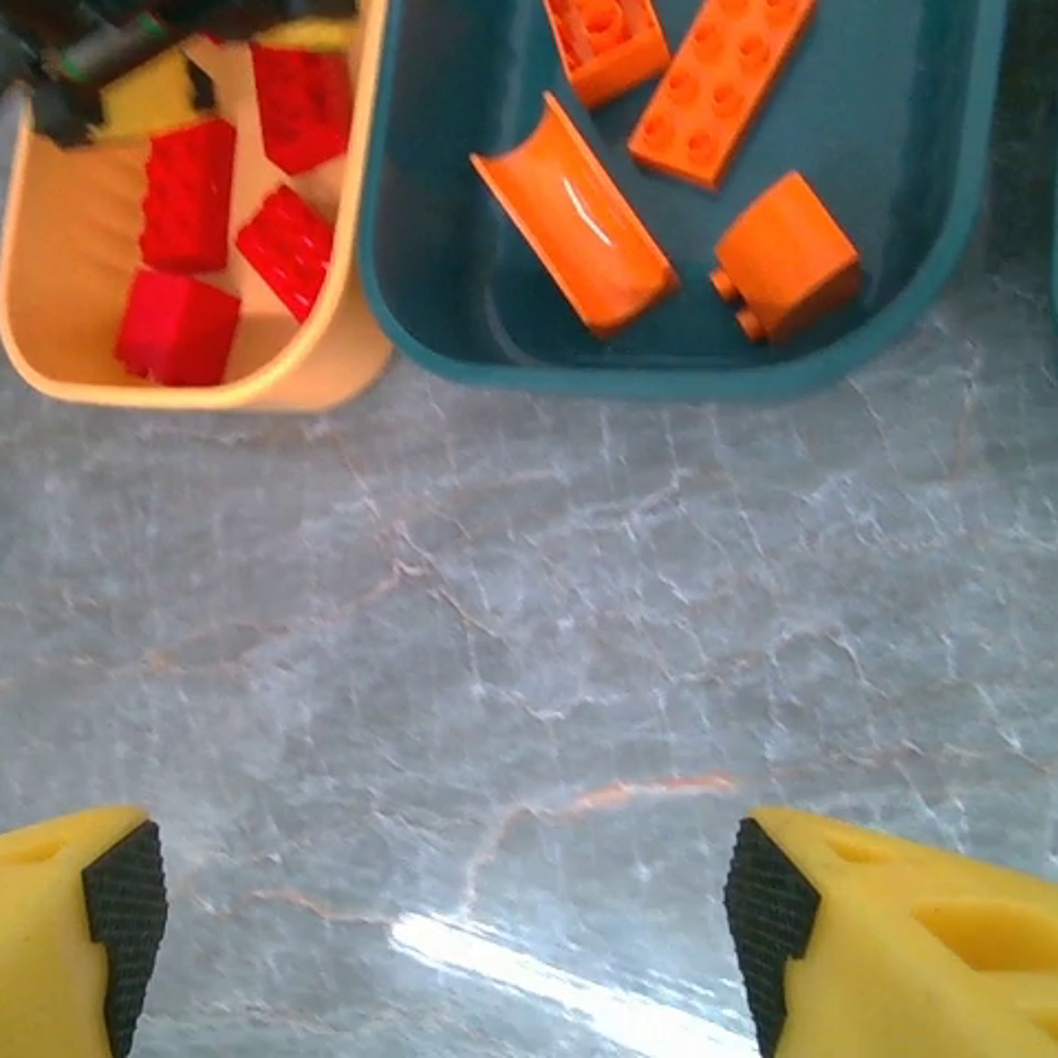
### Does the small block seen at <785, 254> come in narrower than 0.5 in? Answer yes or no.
no

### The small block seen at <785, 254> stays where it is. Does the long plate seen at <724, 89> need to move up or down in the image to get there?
down

